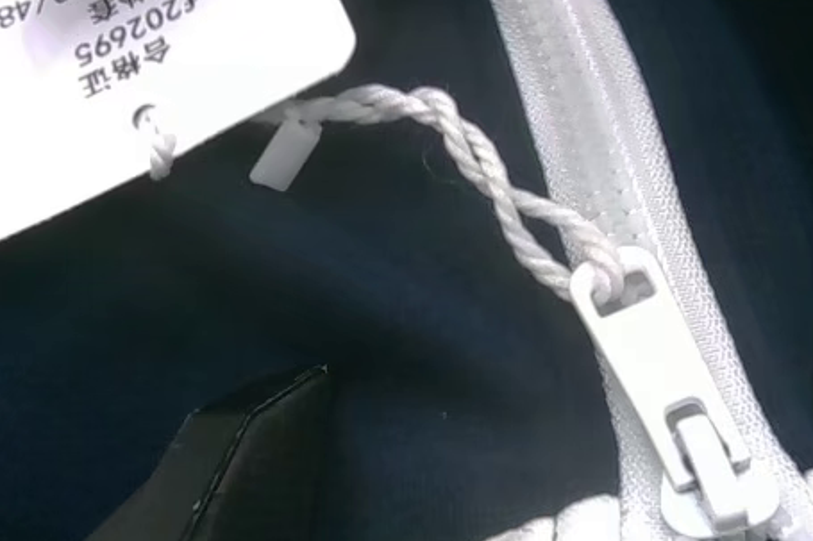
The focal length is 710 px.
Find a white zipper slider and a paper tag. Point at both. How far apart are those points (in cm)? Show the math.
White zipper slider: pixel (713, 495), depth: about 7.3 cm
Paper tag: pixel (74, 16), depth: about 9.3 cm
Gap across the image: about 9.8 cm
Depth gap = 9.3 - 7.3 = 2.0 cm
Total distance = sqrt(gap across the image^2 + depth gap^2) = sqrt(9.8^2 + 2.0^2) = 10.0 cm
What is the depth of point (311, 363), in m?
0.102
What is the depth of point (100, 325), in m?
0.099
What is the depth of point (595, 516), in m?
0.079
